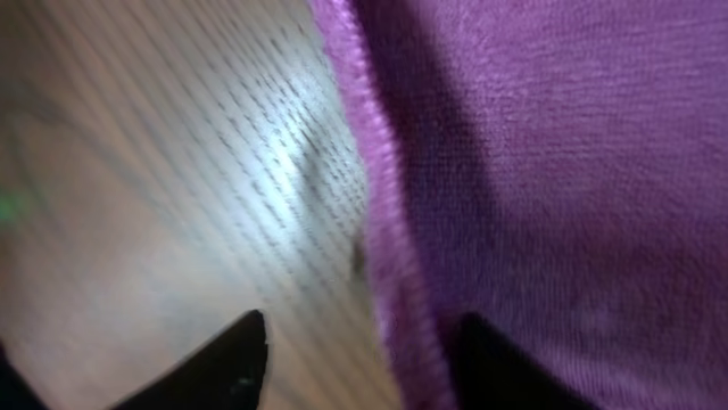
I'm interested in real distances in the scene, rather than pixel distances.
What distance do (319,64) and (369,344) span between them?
88 millimetres

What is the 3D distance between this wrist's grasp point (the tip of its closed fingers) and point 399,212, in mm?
34

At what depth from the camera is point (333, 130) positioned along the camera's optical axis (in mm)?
101

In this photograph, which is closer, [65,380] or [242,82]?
[242,82]

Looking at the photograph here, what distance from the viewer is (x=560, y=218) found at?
85 millimetres

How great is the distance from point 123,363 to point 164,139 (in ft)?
0.417

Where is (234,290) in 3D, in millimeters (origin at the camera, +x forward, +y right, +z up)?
(136, -46, -32)

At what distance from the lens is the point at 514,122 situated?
8.2cm

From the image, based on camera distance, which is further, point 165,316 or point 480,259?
point 165,316

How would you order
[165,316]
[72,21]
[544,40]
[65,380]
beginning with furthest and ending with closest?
[65,380], [165,316], [72,21], [544,40]

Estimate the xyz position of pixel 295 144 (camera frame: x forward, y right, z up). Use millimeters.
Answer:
(107, -19, 17)

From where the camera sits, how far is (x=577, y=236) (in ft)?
0.279

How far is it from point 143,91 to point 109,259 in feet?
0.260

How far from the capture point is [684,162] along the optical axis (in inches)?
2.91

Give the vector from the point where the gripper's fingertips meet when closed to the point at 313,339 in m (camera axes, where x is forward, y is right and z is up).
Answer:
(0.036, -0.017, -0.013)

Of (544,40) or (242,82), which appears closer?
(544,40)

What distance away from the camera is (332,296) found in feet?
0.397

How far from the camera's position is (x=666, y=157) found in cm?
7.5

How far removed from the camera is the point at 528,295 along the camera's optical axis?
0.310 feet

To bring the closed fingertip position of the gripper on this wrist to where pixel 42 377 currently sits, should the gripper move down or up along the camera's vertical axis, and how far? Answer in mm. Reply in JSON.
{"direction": "down", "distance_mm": 68}

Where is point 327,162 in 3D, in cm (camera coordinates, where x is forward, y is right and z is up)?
(10.5, -1.0, 1.2)

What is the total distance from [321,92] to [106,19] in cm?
7.7

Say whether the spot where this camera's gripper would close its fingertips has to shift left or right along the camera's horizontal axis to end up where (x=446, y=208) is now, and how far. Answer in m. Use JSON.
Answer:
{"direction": "right", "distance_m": 0.022}

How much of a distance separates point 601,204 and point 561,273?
20mm

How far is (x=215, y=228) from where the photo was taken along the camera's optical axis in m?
0.129

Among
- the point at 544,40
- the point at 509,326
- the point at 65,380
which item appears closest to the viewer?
the point at 544,40

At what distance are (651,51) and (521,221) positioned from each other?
0.042m
